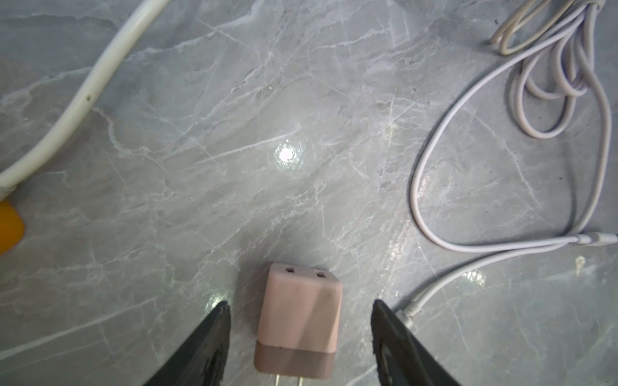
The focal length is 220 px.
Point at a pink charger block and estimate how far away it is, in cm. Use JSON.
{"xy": [299, 321], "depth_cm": 10.8}
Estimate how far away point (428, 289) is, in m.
0.143
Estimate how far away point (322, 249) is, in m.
0.139
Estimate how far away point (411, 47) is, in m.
0.153
